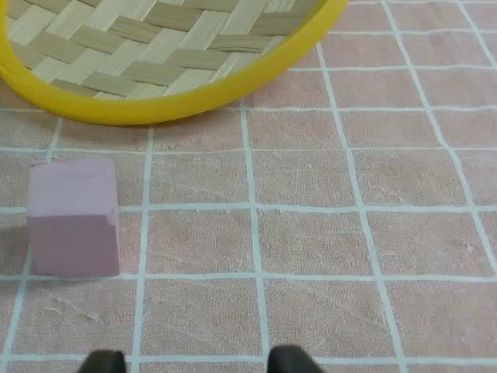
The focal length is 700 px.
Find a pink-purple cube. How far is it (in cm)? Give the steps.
Position in the image: (75, 218)
Endpoints: (71, 160), (74, 277)
Size in pixels = √((74 - 71)² + (277 - 160)²) = 117 px
Physical size ≈ 4.8 cm
Distance from the camera = focal length · physical size / size in pixels = 700 · 4.8 / 117 = 28.7 cm
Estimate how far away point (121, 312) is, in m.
0.277
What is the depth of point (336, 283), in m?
0.285
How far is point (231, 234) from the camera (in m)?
0.306
